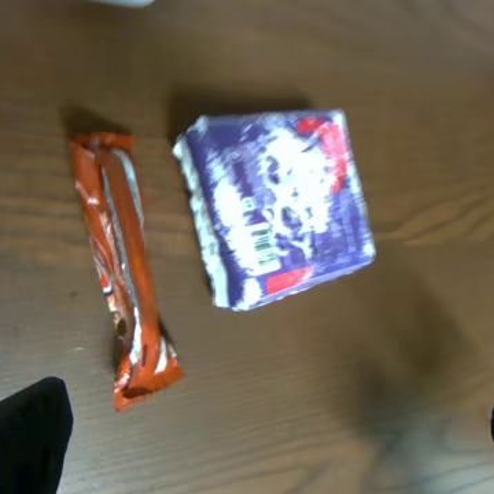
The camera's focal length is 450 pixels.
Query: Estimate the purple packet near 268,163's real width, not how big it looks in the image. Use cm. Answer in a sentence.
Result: The span of the purple packet near 268,163 from edge to edge is 12.6 centimetres.
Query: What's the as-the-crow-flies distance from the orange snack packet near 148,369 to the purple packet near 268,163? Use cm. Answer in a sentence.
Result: The actual distance between the orange snack packet near 148,369 and the purple packet near 268,163 is close to 15.2 centimetres.
